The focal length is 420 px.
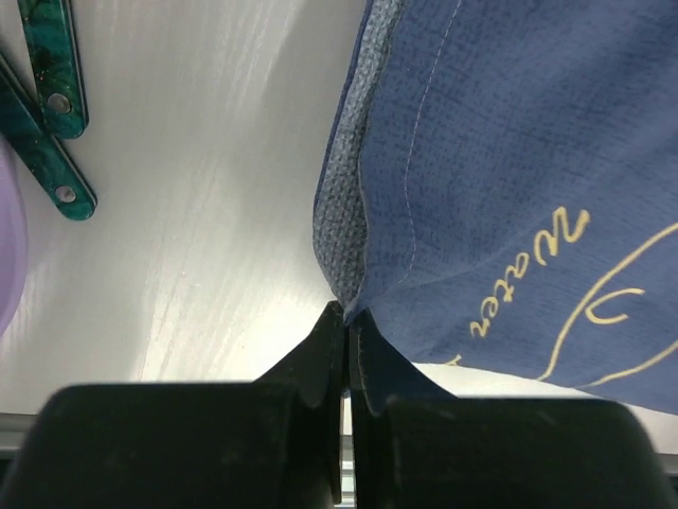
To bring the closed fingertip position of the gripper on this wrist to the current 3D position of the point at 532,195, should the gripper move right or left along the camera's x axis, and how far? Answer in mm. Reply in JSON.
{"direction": "right", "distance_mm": 78}

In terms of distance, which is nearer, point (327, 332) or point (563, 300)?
point (327, 332)

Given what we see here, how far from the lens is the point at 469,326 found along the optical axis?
0.687ft

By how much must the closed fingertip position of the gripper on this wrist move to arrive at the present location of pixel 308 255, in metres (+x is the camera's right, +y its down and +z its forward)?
(-0.018, -0.019, 0.044)

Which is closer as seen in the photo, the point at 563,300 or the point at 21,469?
the point at 21,469

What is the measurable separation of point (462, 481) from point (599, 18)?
6.90 inches

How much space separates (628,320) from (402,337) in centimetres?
16.1

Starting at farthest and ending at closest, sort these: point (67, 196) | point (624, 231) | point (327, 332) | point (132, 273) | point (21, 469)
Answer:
point (624, 231), point (132, 273), point (67, 196), point (327, 332), point (21, 469)

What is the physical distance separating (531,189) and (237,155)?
0.394 feet

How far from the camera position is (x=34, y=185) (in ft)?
0.49

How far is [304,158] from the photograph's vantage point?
16.6 centimetres

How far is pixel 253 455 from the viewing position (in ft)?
0.10

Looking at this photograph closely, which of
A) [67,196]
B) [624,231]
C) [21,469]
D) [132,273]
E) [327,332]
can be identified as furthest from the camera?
[624,231]

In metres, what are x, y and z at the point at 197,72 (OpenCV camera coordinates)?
(-0.050, -0.063, 0.141)

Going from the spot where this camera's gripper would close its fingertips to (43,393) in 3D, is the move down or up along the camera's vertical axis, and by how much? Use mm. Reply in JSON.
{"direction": "down", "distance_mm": 52}

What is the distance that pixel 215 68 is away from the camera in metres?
0.14

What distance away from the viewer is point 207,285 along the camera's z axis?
191 mm

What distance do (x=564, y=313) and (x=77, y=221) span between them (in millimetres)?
243

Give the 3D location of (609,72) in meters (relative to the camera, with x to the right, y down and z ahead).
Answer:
(0.103, -0.071, 0.158)

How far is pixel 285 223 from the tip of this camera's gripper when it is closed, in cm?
5.3

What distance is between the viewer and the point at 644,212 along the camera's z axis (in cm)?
20.3

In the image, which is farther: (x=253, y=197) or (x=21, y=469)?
(x=253, y=197)

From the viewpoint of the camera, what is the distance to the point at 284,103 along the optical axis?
0.15 metres

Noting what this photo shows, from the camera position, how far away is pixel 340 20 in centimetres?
14.1

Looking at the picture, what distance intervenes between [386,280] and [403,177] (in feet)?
0.12

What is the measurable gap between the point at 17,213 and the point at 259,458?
0.16 meters

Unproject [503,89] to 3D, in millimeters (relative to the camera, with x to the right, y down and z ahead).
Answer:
(57, -59, 147)
